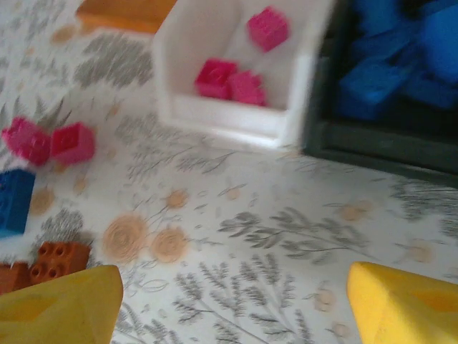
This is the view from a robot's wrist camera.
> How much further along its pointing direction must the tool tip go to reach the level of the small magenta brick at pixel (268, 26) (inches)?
about 9.2 inches
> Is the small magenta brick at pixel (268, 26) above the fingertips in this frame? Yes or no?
yes
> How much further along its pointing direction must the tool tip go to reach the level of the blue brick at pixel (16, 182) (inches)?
about 6.4 inches
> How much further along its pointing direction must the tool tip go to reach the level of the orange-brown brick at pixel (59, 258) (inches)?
about 3.9 inches
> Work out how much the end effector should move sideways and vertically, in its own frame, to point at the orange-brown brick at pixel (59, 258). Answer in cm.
13.4 centimetres left, then 8.0 centimetres down
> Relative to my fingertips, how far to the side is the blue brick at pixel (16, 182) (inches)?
7.9 inches left
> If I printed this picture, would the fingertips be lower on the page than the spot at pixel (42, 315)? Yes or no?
no
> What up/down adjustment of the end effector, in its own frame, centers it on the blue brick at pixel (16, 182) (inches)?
1.9 inches down
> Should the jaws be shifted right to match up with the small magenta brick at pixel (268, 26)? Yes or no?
yes
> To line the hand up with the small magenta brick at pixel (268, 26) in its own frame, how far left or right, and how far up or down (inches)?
1.4 inches right, then 3.3 inches up
